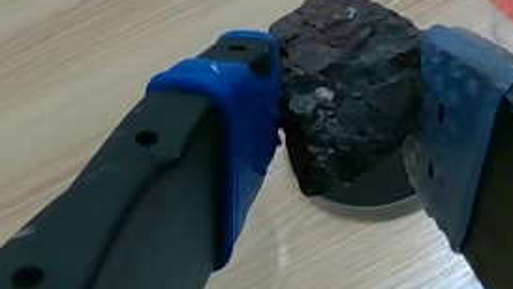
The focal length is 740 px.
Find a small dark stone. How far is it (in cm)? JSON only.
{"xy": [348, 51], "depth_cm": 14.4}
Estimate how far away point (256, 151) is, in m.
0.134
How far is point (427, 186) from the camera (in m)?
0.146
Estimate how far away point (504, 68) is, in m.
0.120
